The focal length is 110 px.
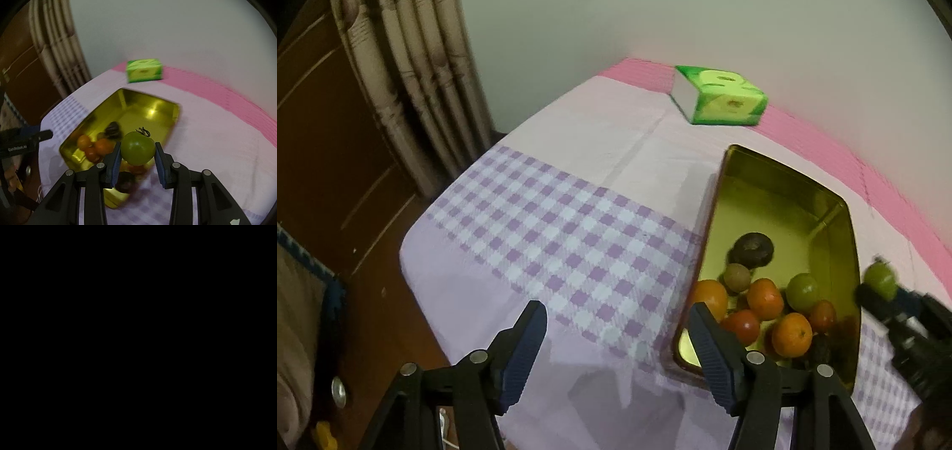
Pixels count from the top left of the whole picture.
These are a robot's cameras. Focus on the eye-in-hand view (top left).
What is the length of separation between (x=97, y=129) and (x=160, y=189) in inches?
7.98

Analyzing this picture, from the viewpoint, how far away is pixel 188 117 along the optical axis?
9.93 inches

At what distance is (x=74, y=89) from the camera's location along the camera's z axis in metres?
0.989

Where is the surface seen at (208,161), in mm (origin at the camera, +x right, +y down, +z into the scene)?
(146, 91, 170)

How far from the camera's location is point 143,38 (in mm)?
423

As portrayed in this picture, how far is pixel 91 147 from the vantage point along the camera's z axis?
203 millimetres

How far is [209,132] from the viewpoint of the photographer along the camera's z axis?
0.701 ft

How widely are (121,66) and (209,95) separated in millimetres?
447

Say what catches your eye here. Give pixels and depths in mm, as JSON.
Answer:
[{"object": "green tissue box", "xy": [144, 71], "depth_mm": 356}, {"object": "green tomato", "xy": [138, 150], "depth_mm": 96}, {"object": "gold metal tray", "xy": [138, 107], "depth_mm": 293}]

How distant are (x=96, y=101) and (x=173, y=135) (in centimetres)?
26.3

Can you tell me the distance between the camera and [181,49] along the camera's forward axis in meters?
0.357

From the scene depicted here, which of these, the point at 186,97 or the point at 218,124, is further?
the point at 186,97

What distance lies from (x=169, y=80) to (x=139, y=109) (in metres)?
0.182

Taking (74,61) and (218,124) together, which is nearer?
(218,124)

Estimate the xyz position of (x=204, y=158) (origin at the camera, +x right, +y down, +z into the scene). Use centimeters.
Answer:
(13.6, 8.4, 17.7)

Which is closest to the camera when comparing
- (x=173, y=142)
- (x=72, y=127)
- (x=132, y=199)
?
(x=132, y=199)

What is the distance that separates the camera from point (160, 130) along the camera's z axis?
238 millimetres

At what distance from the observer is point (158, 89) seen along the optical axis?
0.347 m
